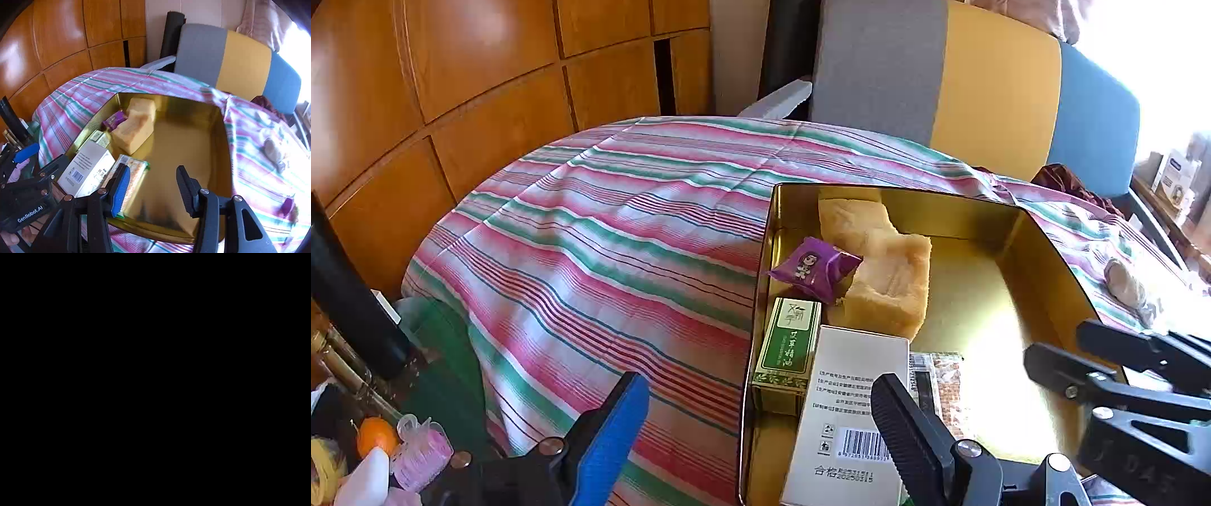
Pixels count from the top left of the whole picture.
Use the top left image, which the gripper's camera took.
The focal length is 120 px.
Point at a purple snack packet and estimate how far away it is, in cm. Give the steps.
Location: (114, 122)
Edge pixels: (105, 127), (125, 114)
Span in pixels = √((125 - 105)² + (127 - 114)²) = 24 px
Actual span ≈ 5.5 cm
Depth = focal length × actual span / span in pixels = 120 × 5.5 / 24 = 27.5 cm
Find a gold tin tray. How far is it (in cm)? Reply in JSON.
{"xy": [219, 156], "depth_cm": 20.8}
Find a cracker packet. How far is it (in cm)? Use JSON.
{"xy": [134, 175], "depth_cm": 18.0}
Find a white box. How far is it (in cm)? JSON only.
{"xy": [87, 173], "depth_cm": 14.7}
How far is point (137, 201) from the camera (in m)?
0.18
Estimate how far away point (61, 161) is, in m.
0.11
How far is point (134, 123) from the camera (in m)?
0.23
